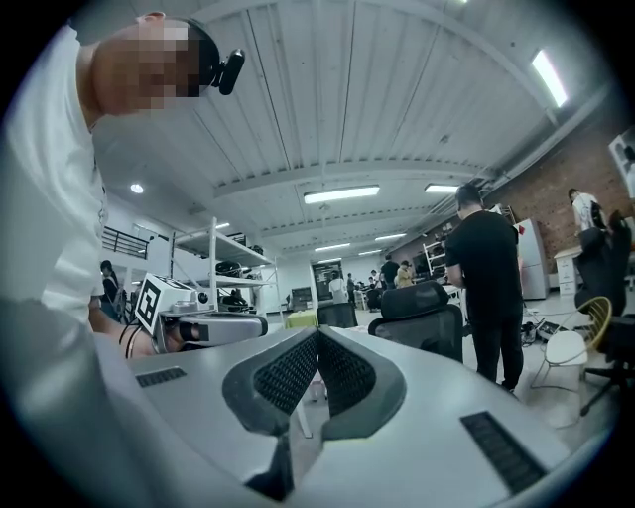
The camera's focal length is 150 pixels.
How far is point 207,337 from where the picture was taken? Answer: 0.4 feet
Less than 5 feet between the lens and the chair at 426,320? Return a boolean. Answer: True
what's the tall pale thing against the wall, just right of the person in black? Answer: It looks like a refrigerator.
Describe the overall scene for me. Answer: It's a wide fisheye view of a busy open workspace with a white ribbed ceiling, strip lights and a brick wall on the right. Someone in a white top is close to the camera on the left, and several other people are further back among furniture and equipment. The gripper's jaws fill the bottom of the frame.
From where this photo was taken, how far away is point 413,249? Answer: 16.1 feet
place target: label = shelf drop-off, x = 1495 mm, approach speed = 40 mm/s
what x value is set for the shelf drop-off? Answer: 1495 mm
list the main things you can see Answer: People, office chairs, shelving, fridge, ceiling lights, gripper jaws
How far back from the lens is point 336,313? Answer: 5.9 feet
